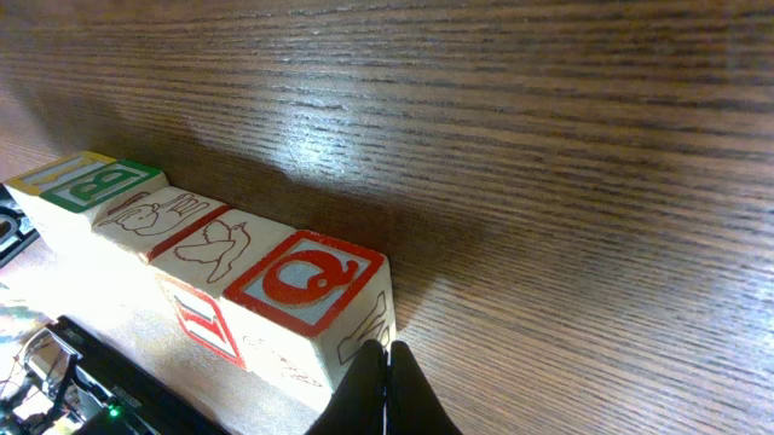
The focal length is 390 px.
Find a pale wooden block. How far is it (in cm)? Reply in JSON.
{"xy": [307, 303], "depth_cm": 8.6}
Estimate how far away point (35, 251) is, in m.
0.361
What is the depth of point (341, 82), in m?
0.078
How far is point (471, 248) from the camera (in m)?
0.083
